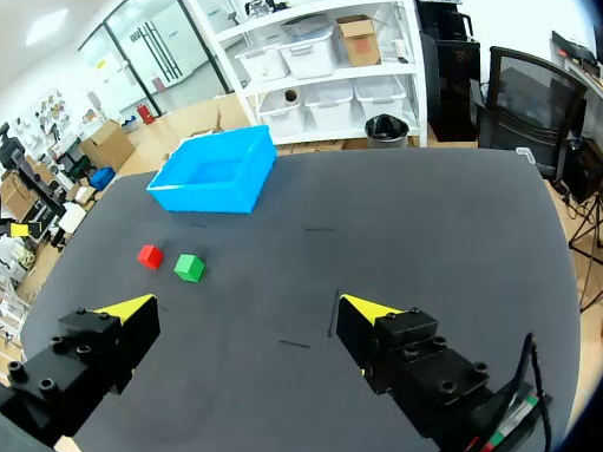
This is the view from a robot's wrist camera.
[request] What depth does the camera see point [336, 238] at, in millimetres?
[reply] 333 millimetres
[request] Say the depth of point [327, 319]. Give it in millimetres.
[reply] 268 millimetres
[request] What's the range from the camera to point [223, 334], in millimetres?
[reply] 282 millimetres
[request] Give me the range from the camera to point [162, 113]. Give it in millimetres.
[reply] 3382 millimetres
[request] What's the difference between how far point [369, 138] is and how far point [410, 306] is from the camera, in millimetres?
[reply] 1021 millimetres
[request] Range to point [222, 27], in millimetres?
[reply] 2436 millimetres
